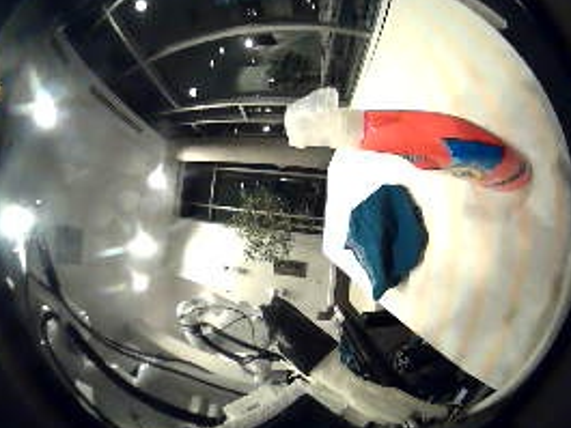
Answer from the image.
Which is the more distant of the point at column 231, row 115 and the point at column 158, row 269? Return JSON.
=> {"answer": "point at column 158, row 269"}
Roughly how far is the point at column 235, row 276 from the point at column 358, row 102 in the actual scene (feet)? Return JSON.
=> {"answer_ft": 12.8}
Find the distance between the point at column 358, row 102 and the camera. Measure in feet. Return JSON.
=> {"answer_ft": 2.3}
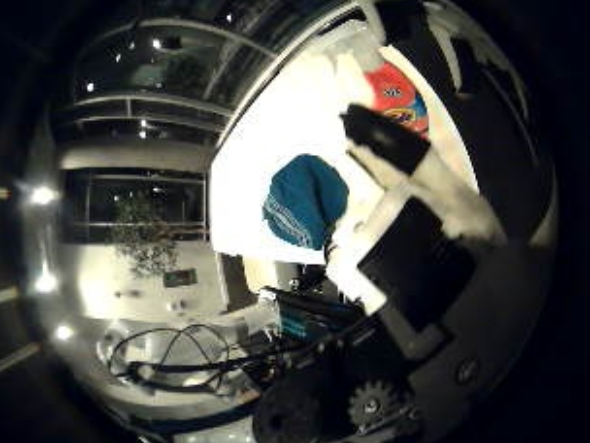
Which is the more distant of the point at column 282, row 160 and the point at column 183, row 278? Return JSON.
=> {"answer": "point at column 183, row 278"}
Roughly how far is the point at column 241, row 199 from the point at column 208, row 296 in the actual scene (feet)? Return JSON.
=> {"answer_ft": 10.4}
Find the distance between the point at column 340, row 189 and the camera. Measure in feet. Return JSON.
=> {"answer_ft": 1.2}
